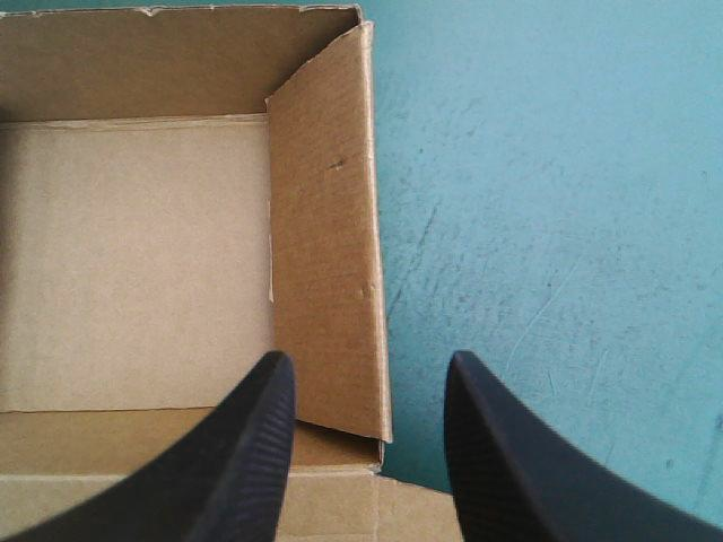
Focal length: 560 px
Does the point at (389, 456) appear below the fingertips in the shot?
Yes.
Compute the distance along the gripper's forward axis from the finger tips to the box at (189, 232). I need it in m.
Approximately 0.206m.
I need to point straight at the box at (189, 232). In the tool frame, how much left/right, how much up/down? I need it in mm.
Shift 102mm to the left and 36mm down.
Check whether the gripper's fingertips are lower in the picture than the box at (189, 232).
Yes.
